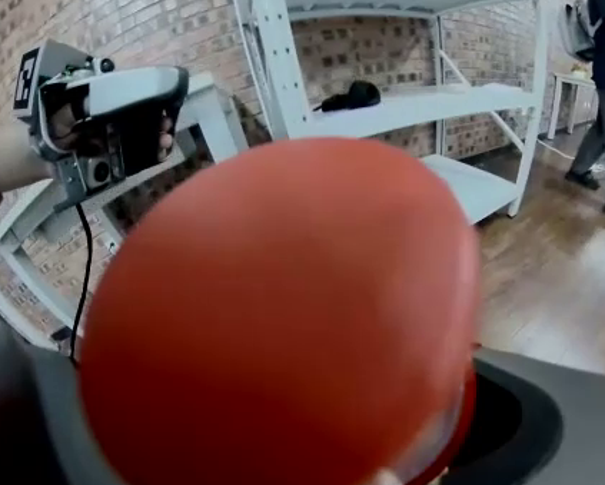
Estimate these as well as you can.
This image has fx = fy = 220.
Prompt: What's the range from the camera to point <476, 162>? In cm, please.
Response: about 124.3cm

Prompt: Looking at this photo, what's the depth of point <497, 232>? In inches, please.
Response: about 29.2in

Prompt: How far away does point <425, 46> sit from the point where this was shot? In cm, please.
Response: about 76.1cm

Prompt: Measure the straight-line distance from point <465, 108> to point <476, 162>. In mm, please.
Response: about 1278mm

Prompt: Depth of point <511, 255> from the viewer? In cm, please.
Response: about 63.0cm

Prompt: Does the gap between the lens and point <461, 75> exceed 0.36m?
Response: yep

